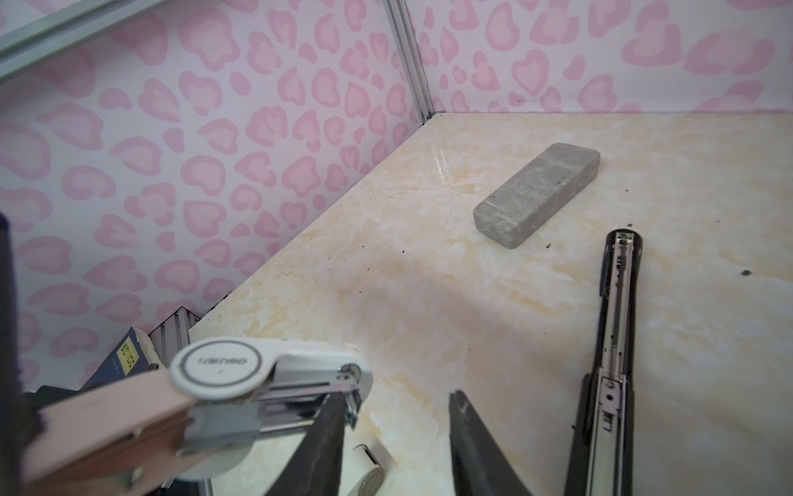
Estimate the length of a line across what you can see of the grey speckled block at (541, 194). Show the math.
Real size ~ 7.0 cm
Edges: (520, 170), (556, 212)
Size in the image = sqrt((556 - 520)**2 + (212 - 170)**2) = 55 px
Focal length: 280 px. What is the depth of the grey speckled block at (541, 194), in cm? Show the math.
Distance = focal length * real size / size in the image = 280 * 7.0 / 55 = 35.6 cm
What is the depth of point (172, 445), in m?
0.071
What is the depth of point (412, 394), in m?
0.276
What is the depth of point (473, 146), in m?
0.535
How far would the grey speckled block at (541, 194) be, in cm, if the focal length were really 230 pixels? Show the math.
Distance = focal length * real size / size in the image = 230 * 7.0 / 55 = 29.3 cm
